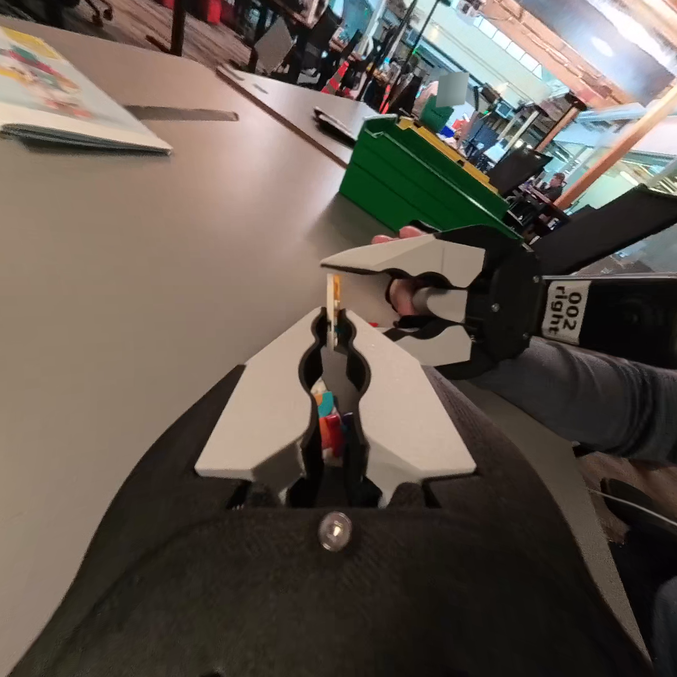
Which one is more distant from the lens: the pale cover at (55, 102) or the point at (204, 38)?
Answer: point at (204, 38)
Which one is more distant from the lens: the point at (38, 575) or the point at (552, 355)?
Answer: point at (552, 355)
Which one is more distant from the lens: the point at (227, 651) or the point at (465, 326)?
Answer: point at (465, 326)
